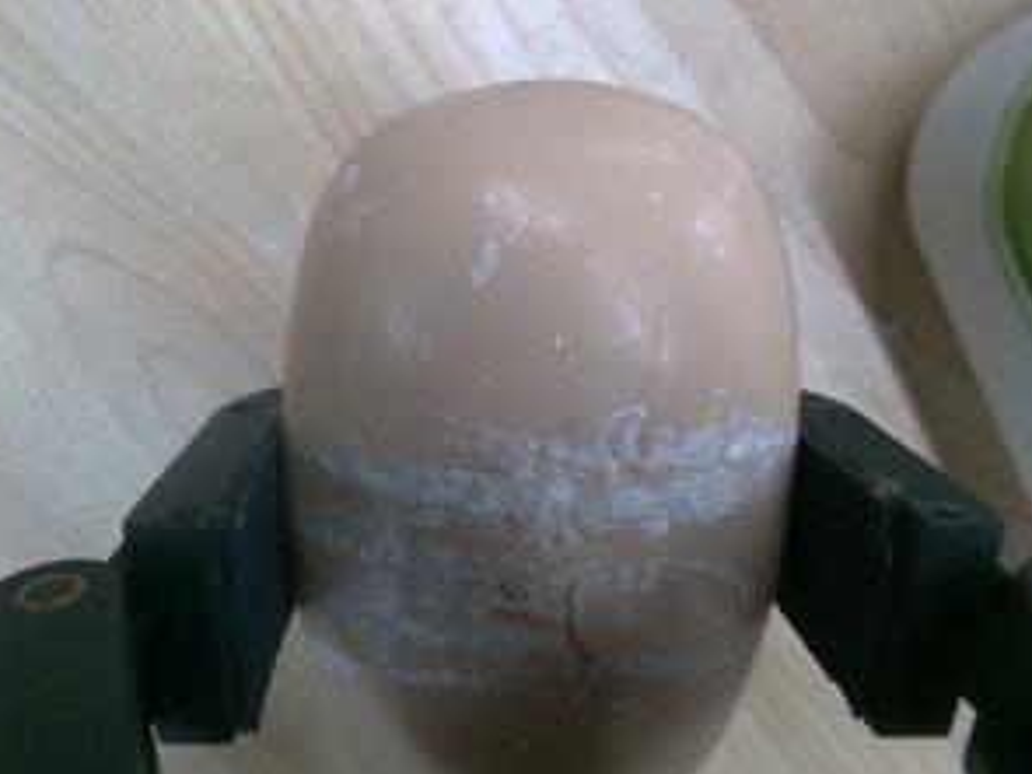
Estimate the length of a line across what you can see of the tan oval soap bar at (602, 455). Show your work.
True size ~ 5.5 cm
Endpoints: (288, 455), (792, 455)
Size in the image = 792 - 288 = 504 px
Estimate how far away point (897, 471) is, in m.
0.078
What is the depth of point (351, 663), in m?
0.085
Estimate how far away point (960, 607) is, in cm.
7.2
